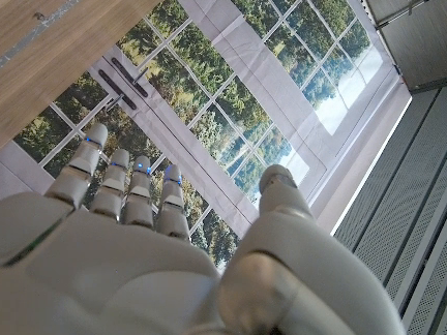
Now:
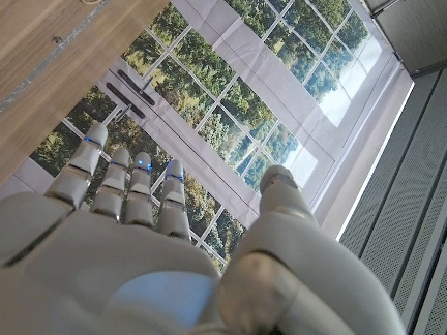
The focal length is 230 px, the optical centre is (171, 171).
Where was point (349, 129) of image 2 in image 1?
[343, 138]
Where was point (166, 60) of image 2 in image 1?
[162, 52]
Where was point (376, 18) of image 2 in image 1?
[380, 29]
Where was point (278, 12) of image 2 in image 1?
[282, 14]
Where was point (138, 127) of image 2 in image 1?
[128, 118]
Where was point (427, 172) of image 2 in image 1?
[419, 185]
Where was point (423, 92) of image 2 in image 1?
[421, 108]
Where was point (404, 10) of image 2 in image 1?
[408, 24]
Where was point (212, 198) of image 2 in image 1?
[200, 196]
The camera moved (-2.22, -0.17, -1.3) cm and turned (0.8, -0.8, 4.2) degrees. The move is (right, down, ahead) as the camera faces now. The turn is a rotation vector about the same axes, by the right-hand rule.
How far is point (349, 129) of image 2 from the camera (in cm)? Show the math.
In image 1: (343, 138)
Lens distortion: small
With the camera's turn undone = (343, 138) rotated by (-0.8, 0.8, -4.2) degrees = (345, 128)
Disparity in x = 345 - 349 = -4 px, too small to triangulate
Depth by eye ~ 85.4 cm
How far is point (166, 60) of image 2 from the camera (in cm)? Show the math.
In image 1: (162, 52)
Lens distortion: small, but non-square pixels can throw off triangulation
Depth by eye ~ 66.6 cm
